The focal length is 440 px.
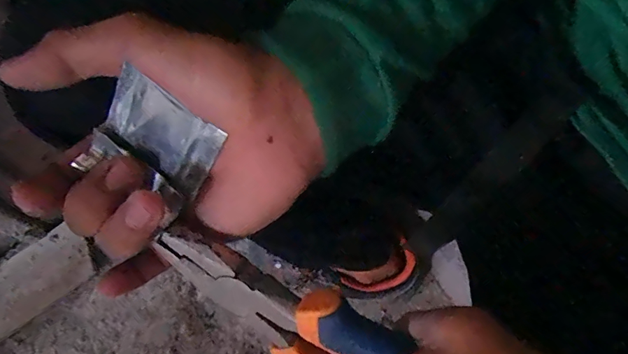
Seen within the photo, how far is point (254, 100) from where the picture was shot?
174 millimetres

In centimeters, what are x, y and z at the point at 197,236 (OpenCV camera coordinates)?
(-5.3, 2.7, 20.3)

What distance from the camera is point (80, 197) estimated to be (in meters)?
0.190

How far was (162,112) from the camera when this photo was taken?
19.2cm

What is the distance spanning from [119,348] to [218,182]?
1.682 feet

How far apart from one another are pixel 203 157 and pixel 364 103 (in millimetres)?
75

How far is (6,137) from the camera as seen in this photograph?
458 millimetres

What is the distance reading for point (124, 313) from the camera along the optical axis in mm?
619

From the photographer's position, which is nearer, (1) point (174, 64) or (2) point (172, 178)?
(1) point (174, 64)

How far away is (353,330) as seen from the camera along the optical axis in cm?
18.4

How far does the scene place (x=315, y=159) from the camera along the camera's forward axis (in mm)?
191

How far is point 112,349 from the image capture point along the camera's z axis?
0.598 m

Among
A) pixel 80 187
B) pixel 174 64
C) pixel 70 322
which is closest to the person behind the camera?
pixel 174 64

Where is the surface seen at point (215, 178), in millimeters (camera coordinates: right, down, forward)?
(-44, 1, 196)

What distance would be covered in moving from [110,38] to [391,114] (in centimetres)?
12.6

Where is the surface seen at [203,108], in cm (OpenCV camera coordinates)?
(-4.5, -2.7, 17.8)

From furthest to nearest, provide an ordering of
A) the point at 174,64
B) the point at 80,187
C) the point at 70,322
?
1. the point at 70,322
2. the point at 80,187
3. the point at 174,64

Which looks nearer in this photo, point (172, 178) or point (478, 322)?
point (478, 322)

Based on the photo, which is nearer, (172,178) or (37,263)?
(172,178)

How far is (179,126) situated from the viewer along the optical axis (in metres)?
0.192

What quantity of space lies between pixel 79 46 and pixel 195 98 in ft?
0.191
